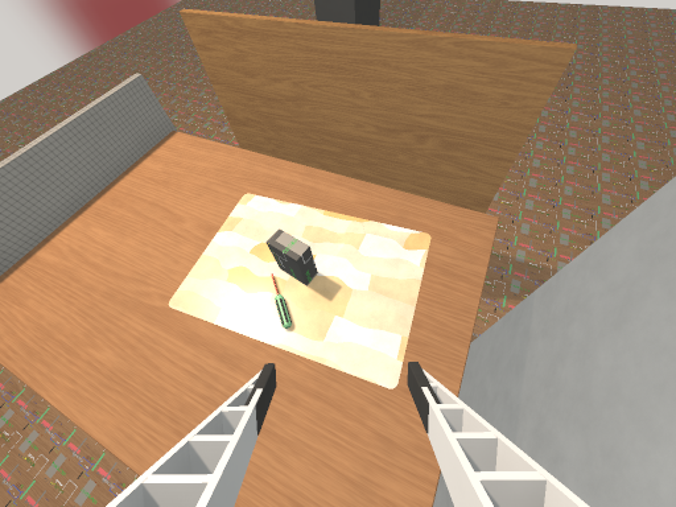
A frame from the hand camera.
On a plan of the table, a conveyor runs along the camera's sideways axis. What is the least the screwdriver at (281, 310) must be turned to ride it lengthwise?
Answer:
68 degrees
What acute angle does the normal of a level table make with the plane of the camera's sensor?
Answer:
58 degrees
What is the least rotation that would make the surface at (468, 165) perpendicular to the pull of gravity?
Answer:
90 degrees
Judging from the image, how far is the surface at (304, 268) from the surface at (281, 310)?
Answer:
8.7 cm
